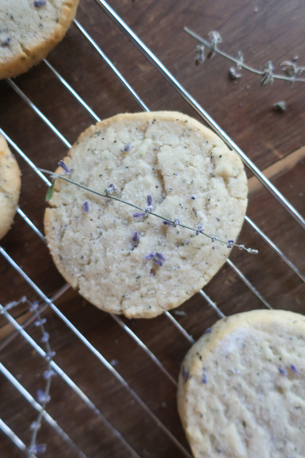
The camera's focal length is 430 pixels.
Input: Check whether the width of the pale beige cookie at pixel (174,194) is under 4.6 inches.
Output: Yes.
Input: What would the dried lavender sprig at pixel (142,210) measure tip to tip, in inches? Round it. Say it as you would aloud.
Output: Three inches.
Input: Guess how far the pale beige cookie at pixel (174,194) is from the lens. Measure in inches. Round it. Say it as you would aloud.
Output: Five inches.
